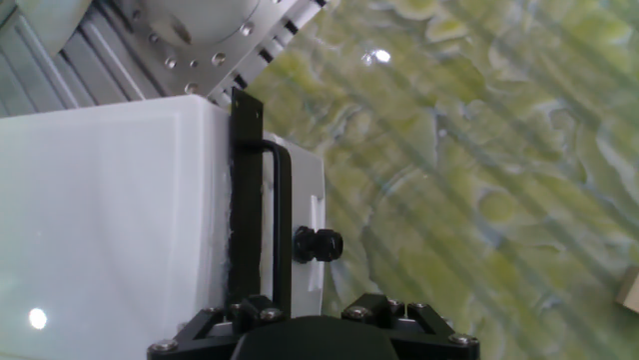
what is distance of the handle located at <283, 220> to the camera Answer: Approximately 28.3 cm.
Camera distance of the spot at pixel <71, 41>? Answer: Approximately 60.2 cm.
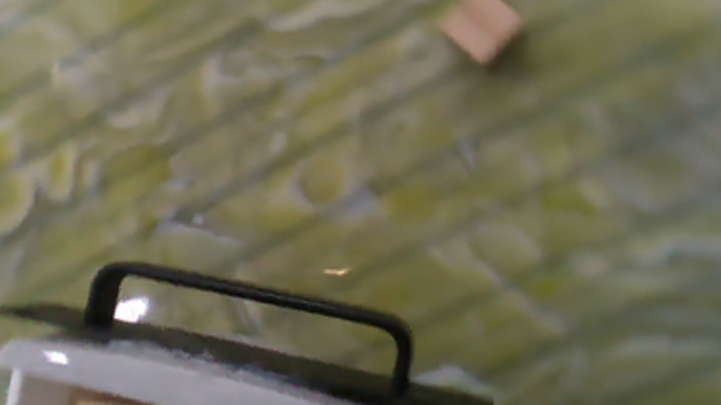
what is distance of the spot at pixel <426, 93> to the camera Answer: Approximately 48.2 cm.
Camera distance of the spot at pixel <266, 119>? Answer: Approximately 50.0 cm.
